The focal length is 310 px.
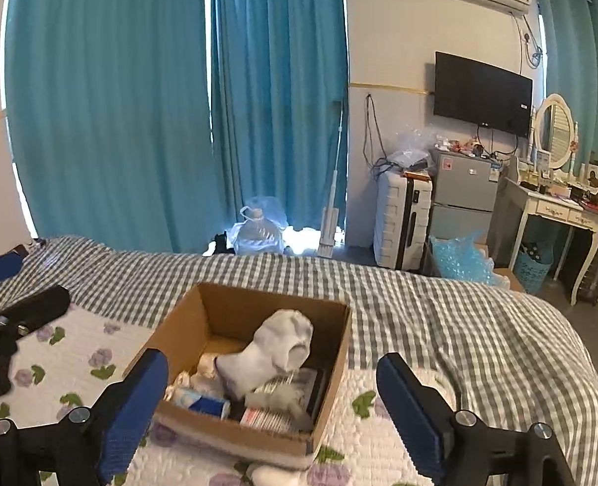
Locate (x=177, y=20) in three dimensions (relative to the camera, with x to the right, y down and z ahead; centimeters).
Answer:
(-68.1, -136.5, 136.1)

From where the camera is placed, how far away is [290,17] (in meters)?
1.68

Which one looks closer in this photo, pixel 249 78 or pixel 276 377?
pixel 276 377

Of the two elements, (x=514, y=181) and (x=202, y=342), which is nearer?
(x=202, y=342)

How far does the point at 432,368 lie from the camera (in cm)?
39.9

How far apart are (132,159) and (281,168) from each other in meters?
1.13

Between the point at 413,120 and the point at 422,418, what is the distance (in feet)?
6.68

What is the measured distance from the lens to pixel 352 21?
1604 millimetres

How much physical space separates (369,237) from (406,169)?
2.271 feet

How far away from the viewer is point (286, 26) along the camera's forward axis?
68.16 inches

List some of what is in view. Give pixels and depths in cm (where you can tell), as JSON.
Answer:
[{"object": "grey checked cover", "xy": [471, 334], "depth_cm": 44.3}, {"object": "white sock", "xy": [273, 351], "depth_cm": 33.0}, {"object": "small fridge", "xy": [461, 196], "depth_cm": 154.3}, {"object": "open cardboard box", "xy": [332, 374]}, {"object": "dressing table", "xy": [565, 210]}, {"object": "suitcase", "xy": [402, 220], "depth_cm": 166.5}]

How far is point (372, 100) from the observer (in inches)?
70.95

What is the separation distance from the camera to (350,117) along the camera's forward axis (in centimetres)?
189.2

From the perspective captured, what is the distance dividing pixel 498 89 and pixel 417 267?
1.32m

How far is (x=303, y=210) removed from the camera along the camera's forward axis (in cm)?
225.7

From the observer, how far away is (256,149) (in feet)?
7.03

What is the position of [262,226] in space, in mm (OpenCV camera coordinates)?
(-193, -91, 1622)

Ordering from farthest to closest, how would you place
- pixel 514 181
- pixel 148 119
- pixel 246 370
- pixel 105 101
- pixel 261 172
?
pixel 261 172 > pixel 514 181 > pixel 148 119 > pixel 105 101 > pixel 246 370
